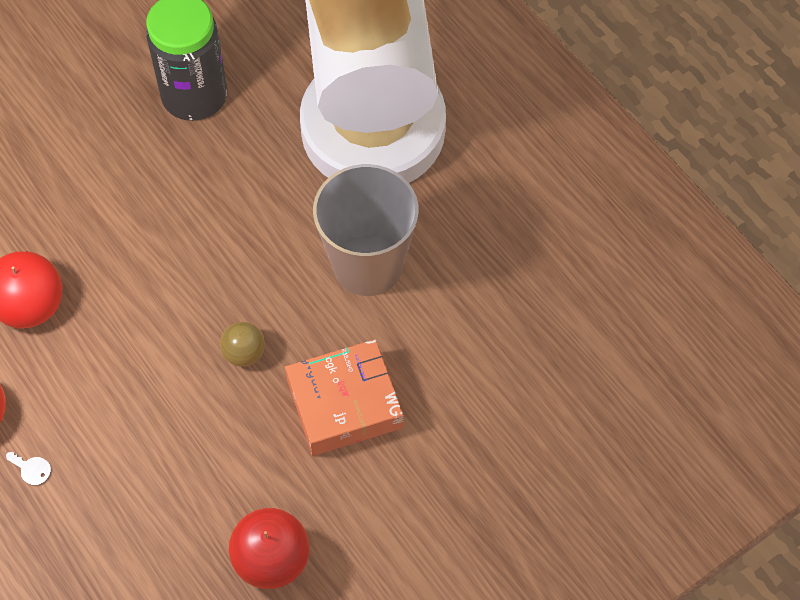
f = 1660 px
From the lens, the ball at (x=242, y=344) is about 1.46 meters away.
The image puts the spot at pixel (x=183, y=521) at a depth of 1.42 meters.
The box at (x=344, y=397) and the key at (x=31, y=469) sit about 0.28 meters from each other.
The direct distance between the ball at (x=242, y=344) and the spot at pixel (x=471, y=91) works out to 0.36 meters.
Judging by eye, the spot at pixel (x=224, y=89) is 1.59 meters from the camera.
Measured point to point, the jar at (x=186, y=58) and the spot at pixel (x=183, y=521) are 0.42 meters apart.
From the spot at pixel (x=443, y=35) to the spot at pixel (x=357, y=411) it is 0.42 meters.
